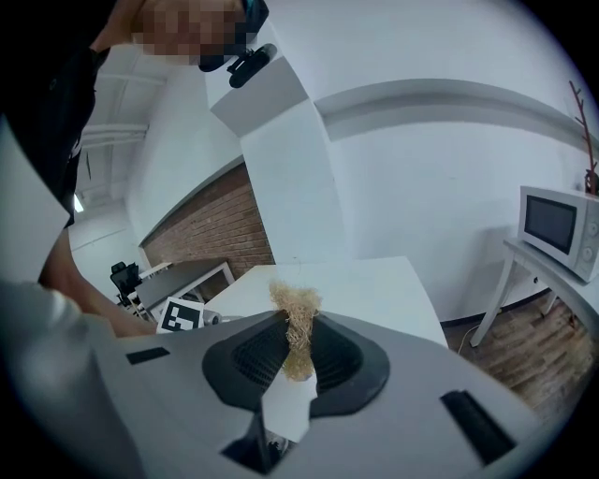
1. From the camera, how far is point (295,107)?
Somewhere near 44.9 cm.
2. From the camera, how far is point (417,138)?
Somewhere near 43.6 cm.
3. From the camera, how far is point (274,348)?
Somewhere near 7.9 cm.
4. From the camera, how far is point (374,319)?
Somewhere near 29.5 cm.
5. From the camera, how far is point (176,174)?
Somewhere near 92.8 cm.
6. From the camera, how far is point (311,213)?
Somewhere near 59.7 cm.
